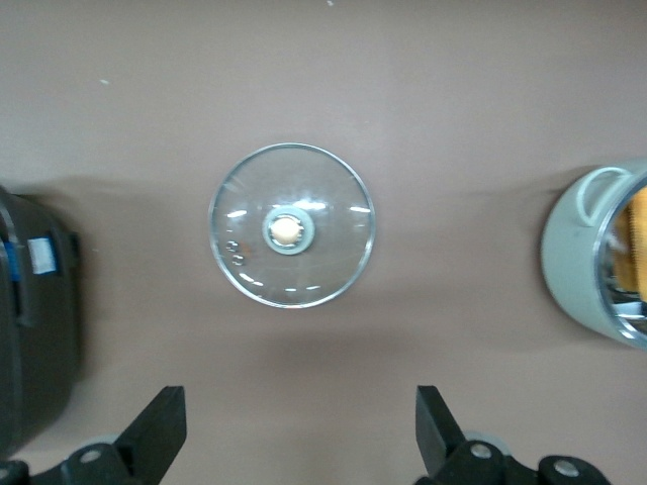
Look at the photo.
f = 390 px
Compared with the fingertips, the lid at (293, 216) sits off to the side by 0.035 m left.
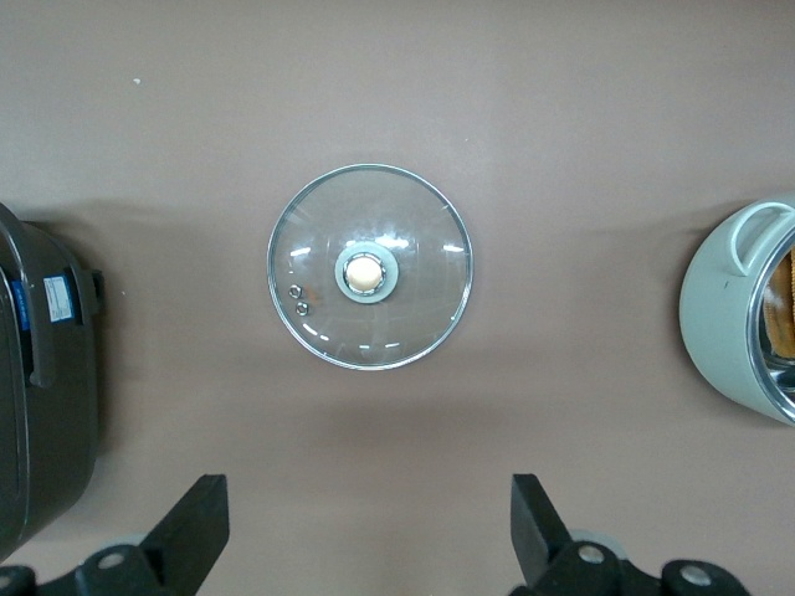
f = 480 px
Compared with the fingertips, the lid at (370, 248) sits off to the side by 0.024 m left.
